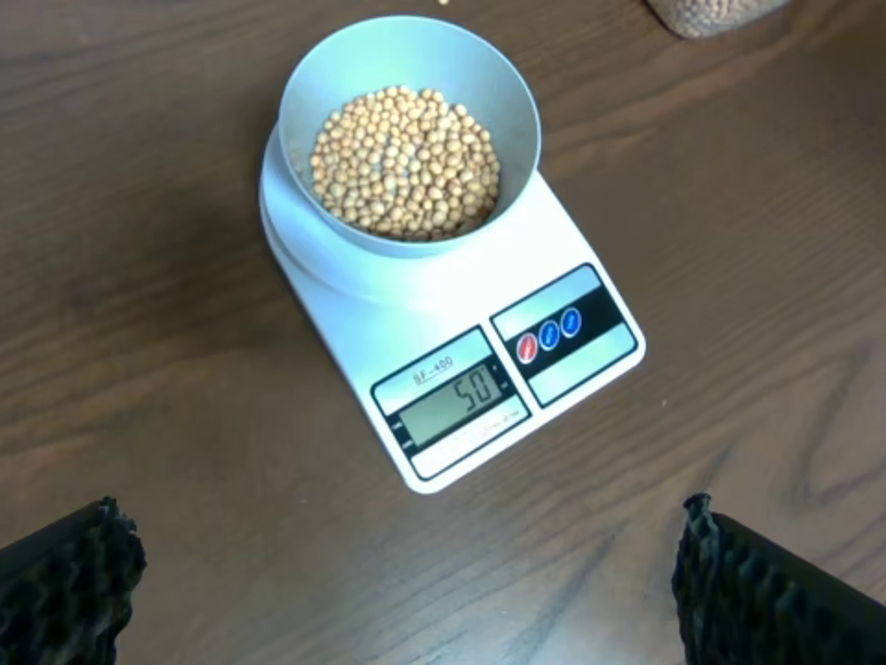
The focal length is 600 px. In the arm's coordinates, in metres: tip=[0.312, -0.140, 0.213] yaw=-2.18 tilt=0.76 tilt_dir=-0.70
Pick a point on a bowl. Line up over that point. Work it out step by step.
Bowl: pixel (414, 52)
Spot straight below the gripper: (369, 528)
Gap right in the image ~ 0.013 m
Gap up in the image ~ 0.228 m
Image right, in the arm's axes = (cos(yaw), sin(yaw)) = (cos(-2.18), sin(-2.18)) = (-0.572, -0.820)
Image up, in the arm's axes = (-sin(yaw), cos(yaw)) = (0.820, -0.572)
Move = gap right * image right + gap up * image up = 0.013 * (-0.572, -0.820) + 0.228 * (0.820, -0.572) = (0.180, -0.141) m
New position = tip + move = (0.312, -0.140) + (0.180, -0.141) = (0.492, -0.281) m
Length of the move = sqrt(0.180**2 + (-0.141)**2) = 0.229 m
Lined up to begin with (within 0.02 m)? 0.229 >= 0.02, so no
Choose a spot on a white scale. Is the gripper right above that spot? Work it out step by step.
White scale: pixel (478, 333)
Spot straight below the gripper: (369, 528)
Gap right in the image ~ 0.053 m
Gap up in the image ~ 0.098 m
Image right, in the arm's axes = (cos(yaw), sin(yaw)) = (cos(-2.18), sin(-2.18)) = (-0.572, -0.820)
Image up, in the arm's axes = (-sin(yaw), cos(yaw)) = (0.820, -0.572)
Move = gap right * image right + gap up * image up = 0.053 * (-0.572, -0.820) + 0.098 * (0.820, -0.572) = (0.050, -0.100) m
New position = tip + move = (0.312, -0.140) + (0.050, -0.100) = (0.362, -0.240) m
Length of the move = sqrt(0.050**2 + (-0.100)**2) = 0.112 m
Lined up (within 0.02 m)? 0.112 >= 0.02, so no
